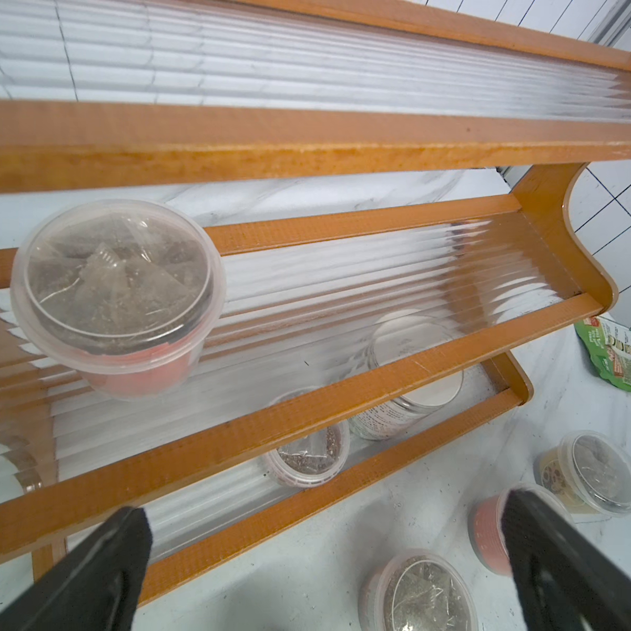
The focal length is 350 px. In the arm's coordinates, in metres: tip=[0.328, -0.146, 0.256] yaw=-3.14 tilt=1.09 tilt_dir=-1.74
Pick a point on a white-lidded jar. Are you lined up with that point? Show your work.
White-lidded jar: at (118, 272)
Going straight down, the gripper lands at: (214, 551)
Offset right in the picture ≈ -0.071 m
Offset up in the picture ≈ 0.082 m
Picture right, in the arm's axes = (cos(yaw), sin(yaw)) = (cos(-3.14), sin(-3.14)) = (-1.000, -0.002)
Picture up, in the arm's axes = (-sin(yaw), cos(yaw)) = (0.002, -1.000)
Move = offset right × picture right + offset up × picture up = -0.071 × (-1.000, -0.002) + 0.082 × (0.002, -1.000) = (0.071, -0.082) m
Goal = tip + move = (0.328, -0.146) + (0.071, -0.082) = (0.399, -0.228) m
Length of the move = √(0.071² + (-0.082)²) = 0.108 m
Lined up (within 0.02 m)? 0.108 ≥ 0.02, so no
